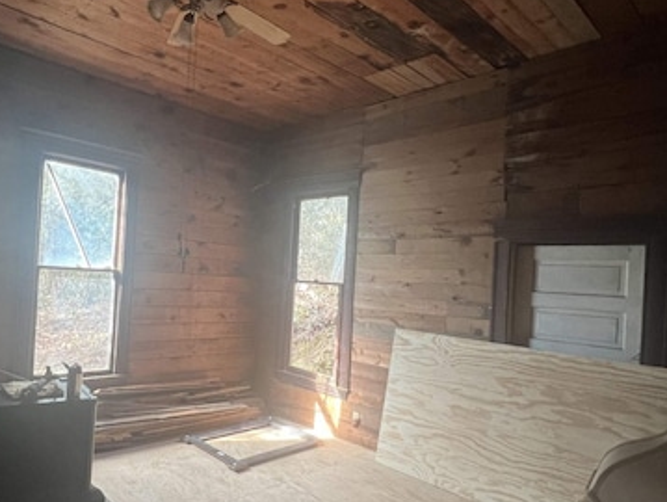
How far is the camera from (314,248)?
15.1 feet

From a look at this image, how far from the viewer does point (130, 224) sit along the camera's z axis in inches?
147

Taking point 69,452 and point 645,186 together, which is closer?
point 69,452

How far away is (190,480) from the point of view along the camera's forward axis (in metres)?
2.91

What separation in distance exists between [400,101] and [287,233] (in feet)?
5.22

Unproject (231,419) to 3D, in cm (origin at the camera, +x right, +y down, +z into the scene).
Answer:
(-98, 158, 416)

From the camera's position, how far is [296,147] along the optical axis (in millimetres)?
4713

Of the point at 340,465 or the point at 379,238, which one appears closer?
the point at 340,465

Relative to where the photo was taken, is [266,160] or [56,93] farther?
[266,160]

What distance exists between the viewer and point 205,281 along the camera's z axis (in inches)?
170

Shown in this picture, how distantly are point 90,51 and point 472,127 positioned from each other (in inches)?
111

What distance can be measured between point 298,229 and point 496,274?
1.97 meters

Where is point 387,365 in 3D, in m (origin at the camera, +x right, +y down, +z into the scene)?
(0.40, 0.95, 3.89)

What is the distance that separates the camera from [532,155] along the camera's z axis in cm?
343

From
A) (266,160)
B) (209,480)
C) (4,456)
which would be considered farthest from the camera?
(266,160)

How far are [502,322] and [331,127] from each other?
230 cm

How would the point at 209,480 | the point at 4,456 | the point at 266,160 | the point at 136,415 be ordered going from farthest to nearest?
the point at 266,160 > the point at 136,415 > the point at 209,480 > the point at 4,456

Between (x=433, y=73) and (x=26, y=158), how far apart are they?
3051 mm

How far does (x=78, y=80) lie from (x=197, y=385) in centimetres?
281

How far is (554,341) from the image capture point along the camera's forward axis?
129 inches

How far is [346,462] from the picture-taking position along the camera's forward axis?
3.53 metres

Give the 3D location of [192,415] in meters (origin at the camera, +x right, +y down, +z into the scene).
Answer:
(-1.26, 1.45, 3.84)

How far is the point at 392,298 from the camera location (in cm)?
394
